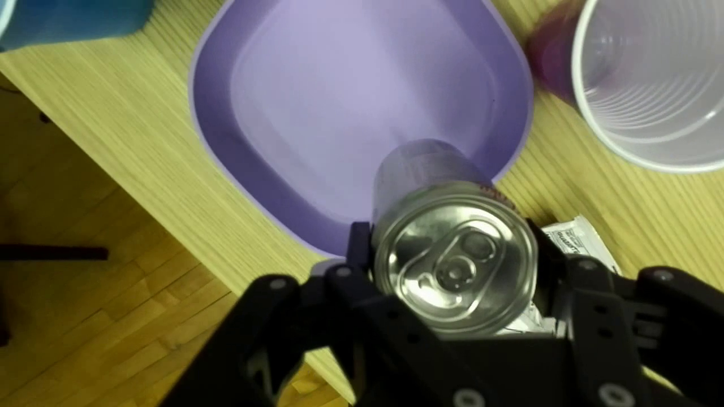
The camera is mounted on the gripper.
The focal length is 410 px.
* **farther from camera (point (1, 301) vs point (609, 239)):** Point (1, 301).
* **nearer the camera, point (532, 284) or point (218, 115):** Point (532, 284).
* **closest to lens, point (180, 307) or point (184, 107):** Point (184, 107).
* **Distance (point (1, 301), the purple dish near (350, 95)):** 155.1 centimetres.
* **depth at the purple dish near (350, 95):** 27.1 centimetres.
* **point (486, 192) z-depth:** 13.8 centimetres.
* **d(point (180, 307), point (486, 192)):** 128.2 centimetres.
